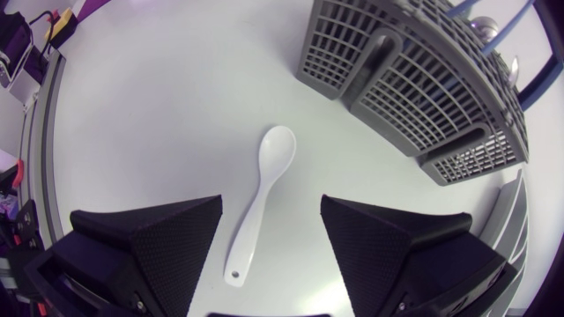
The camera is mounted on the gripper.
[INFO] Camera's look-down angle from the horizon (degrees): 74 degrees
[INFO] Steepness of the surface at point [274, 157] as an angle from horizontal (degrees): 0 degrees
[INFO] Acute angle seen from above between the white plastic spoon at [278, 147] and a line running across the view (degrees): 71 degrees
